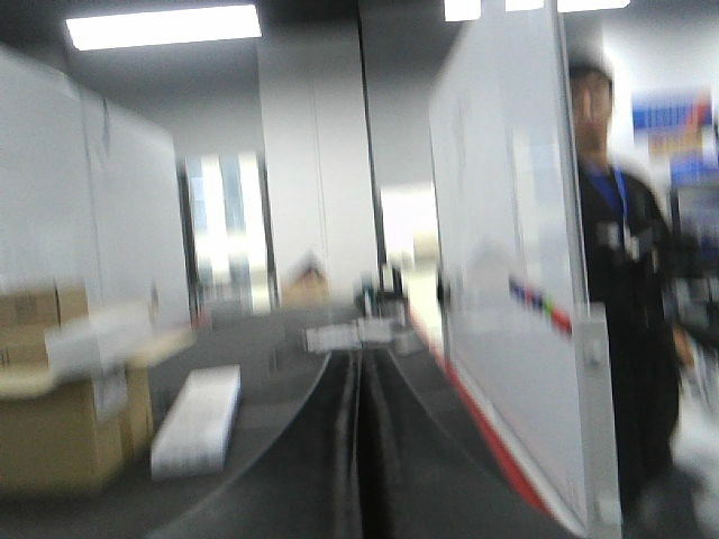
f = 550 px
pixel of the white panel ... 506,225
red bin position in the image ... No red bin in this image.
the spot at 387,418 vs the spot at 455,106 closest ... The spot at 387,418.
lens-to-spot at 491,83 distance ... 1.08 m.
